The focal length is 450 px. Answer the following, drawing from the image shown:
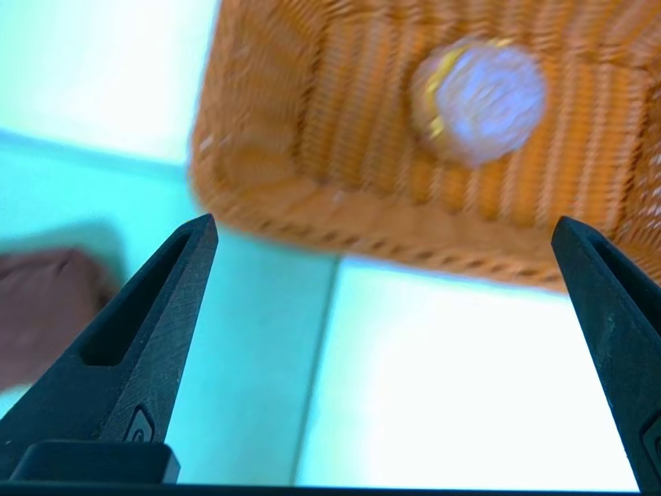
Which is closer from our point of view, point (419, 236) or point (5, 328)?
point (419, 236)

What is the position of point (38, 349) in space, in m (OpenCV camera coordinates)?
(-0.176, 0.062, 0.274)

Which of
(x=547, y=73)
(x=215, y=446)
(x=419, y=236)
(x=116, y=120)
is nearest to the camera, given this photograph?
(x=419, y=236)

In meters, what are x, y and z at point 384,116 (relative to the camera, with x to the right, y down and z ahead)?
(0.037, -0.089, 0.303)

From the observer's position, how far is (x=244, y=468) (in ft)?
1.03

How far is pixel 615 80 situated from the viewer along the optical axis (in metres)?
0.29

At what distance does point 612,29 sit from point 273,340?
299 millimetres

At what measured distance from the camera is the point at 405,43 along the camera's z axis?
30.6 cm

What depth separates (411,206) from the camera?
0.955 ft

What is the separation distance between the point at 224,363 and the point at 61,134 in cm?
21.2

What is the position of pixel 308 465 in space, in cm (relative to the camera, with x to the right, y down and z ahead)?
(-1.5, 15.2, 31.2)

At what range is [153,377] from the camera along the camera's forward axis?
82 millimetres

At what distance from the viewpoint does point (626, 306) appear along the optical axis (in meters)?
0.08

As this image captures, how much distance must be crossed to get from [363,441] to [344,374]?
0.05 metres

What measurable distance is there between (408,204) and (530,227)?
8.1 centimetres

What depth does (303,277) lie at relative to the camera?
318mm

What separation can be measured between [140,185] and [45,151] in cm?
7.9

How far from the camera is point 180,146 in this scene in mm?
333

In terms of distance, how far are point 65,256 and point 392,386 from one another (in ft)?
0.75

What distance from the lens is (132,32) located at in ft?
1.12

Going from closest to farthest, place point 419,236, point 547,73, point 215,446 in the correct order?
point 419,236, point 547,73, point 215,446

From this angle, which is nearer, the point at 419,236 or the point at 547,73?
the point at 419,236

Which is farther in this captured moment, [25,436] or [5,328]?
[5,328]
